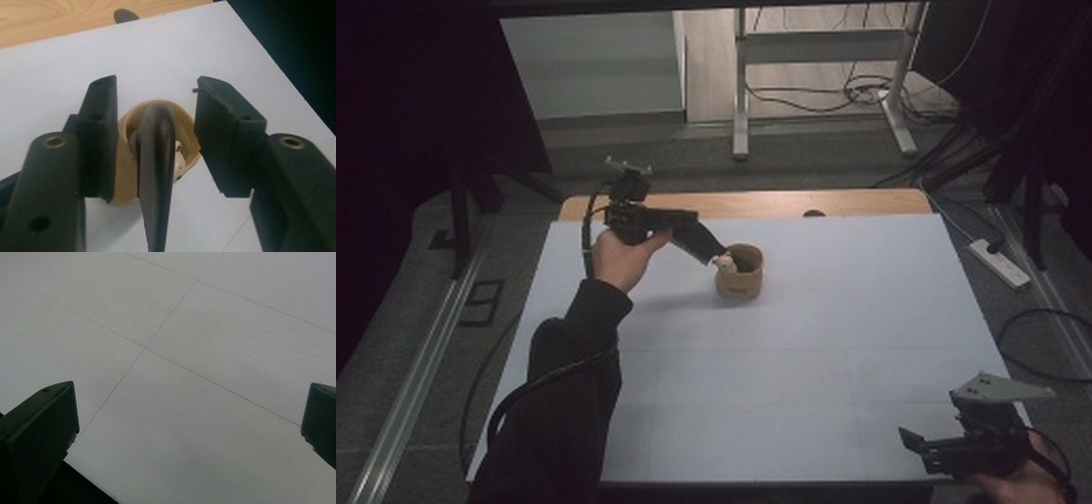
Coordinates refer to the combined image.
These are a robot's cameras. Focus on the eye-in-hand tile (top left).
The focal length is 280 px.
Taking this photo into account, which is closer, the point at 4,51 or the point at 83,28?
the point at 4,51

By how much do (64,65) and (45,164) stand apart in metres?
0.257

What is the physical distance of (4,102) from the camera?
0.243m

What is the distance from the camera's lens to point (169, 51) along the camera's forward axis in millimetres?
407

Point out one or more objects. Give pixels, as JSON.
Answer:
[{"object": "dark utensil", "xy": [156, 165]}]

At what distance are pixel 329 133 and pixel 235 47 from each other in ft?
0.772

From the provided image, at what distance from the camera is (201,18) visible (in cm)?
49.5

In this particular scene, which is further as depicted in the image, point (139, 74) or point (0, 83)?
point (139, 74)

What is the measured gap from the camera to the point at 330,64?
2.269 feet

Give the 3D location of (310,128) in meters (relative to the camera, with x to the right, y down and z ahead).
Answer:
(0.251, 0.005, 0.517)

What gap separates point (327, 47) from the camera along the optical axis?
67.6 centimetres

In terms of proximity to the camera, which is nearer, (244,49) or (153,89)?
(153,89)

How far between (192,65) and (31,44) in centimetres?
22.6

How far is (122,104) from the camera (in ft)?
1.040

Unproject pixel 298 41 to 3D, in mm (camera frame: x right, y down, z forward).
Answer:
(313, -204, 705)

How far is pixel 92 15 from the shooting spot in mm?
383

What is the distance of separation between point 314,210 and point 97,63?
0.997 feet

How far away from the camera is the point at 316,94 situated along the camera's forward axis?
737 millimetres
